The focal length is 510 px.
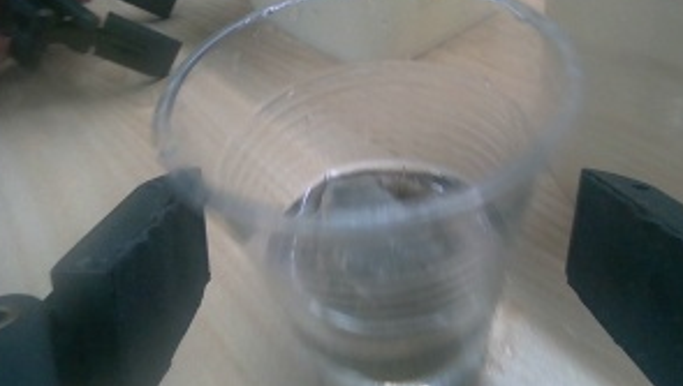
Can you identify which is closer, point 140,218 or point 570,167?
point 140,218

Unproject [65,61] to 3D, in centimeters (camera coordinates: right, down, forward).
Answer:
(-17.3, -8.3, 31.1)

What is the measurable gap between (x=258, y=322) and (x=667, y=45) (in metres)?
0.137

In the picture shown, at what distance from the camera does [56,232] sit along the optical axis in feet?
0.665

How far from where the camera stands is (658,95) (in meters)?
0.132

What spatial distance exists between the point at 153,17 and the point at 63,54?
62 mm

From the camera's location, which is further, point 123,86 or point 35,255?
point 123,86

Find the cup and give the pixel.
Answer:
(376, 239)

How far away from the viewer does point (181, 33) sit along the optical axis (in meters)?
0.312

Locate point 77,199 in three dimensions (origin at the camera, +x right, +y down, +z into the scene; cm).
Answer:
(-11.2, 0.3, 21.4)

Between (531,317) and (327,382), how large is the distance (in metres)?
0.061

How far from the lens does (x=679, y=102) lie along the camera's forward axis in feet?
0.422

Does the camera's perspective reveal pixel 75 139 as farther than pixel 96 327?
Yes

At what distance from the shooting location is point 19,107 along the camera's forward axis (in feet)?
0.912

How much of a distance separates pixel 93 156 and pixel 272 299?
128 mm

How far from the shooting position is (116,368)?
2.60 inches

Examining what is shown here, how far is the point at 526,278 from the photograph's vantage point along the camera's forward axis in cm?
15.5

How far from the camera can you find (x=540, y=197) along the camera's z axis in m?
0.176
